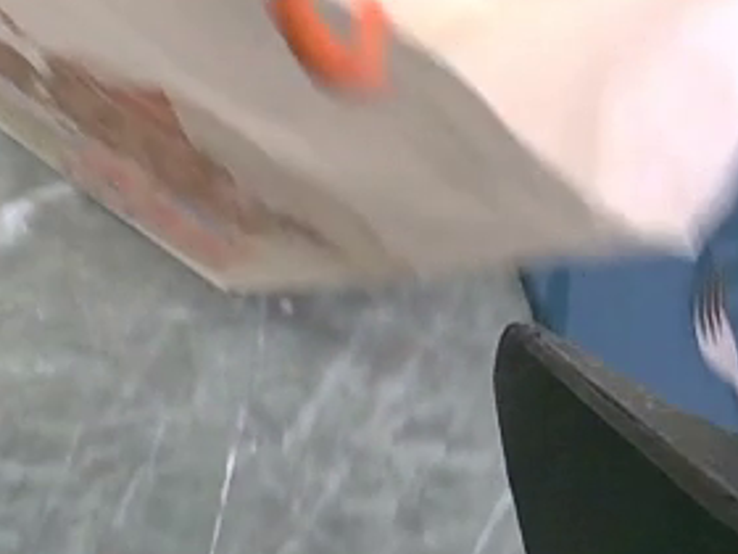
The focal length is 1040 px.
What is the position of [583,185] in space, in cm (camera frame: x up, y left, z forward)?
(1.6, -3.6, 17.9)

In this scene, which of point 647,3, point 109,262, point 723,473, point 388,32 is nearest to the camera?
point 723,473

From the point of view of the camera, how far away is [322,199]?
244mm

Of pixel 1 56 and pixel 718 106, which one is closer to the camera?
pixel 718 106

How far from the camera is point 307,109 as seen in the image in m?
0.201

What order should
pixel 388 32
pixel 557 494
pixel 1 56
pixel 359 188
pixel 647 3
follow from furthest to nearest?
pixel 1 56 > pixel 359 188 > pixel 647 3 > pixel 388 32 > pixel 557 494

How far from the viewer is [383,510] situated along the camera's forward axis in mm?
468

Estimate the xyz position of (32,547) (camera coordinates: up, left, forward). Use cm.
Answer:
(-10.7, 13.3, 40.1)

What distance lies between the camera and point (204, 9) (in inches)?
7.25

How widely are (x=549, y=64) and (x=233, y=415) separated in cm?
28.8

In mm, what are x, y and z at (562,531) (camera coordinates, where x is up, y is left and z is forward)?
(-29, -22, 124)

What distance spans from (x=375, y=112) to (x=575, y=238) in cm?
4.3

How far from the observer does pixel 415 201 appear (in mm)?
215

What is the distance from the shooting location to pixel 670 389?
1.726ft

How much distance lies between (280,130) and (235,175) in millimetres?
48

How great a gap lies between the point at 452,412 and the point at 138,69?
0.965ft

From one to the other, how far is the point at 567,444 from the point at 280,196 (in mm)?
148

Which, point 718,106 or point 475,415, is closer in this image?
point 718,106

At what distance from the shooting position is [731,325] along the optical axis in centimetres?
54.6

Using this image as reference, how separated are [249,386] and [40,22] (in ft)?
0.775

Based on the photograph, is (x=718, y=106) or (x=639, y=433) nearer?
(x=639, y=433)

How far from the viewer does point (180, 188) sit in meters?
0.306

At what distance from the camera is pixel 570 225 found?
0.629 ft
